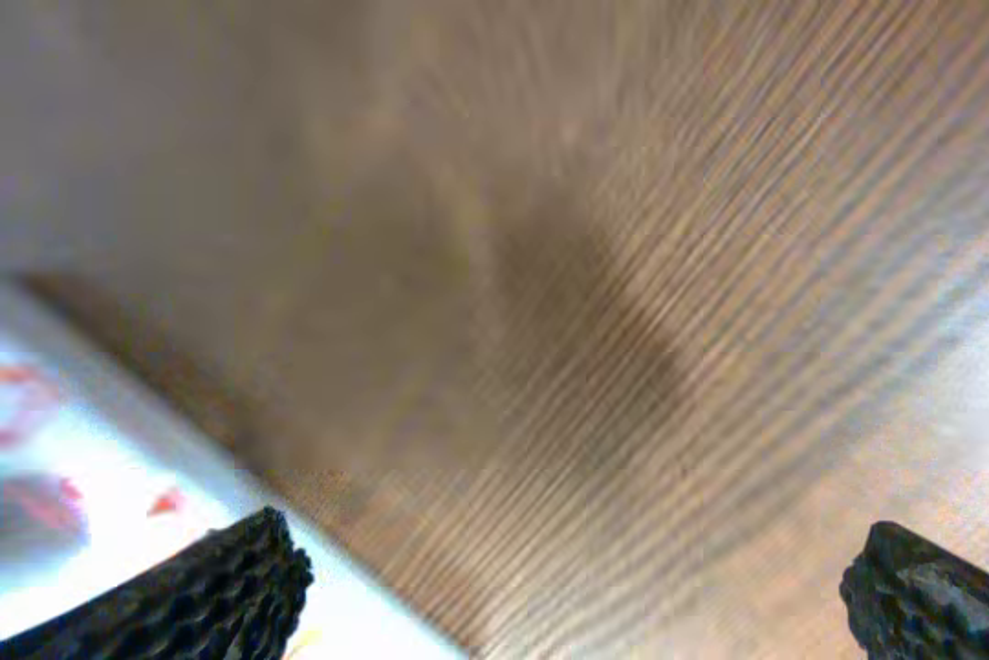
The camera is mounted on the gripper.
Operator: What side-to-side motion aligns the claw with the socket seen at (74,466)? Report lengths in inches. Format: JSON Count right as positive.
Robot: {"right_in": -5.4}
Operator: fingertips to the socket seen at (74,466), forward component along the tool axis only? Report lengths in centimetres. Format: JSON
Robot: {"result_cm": 5.7}
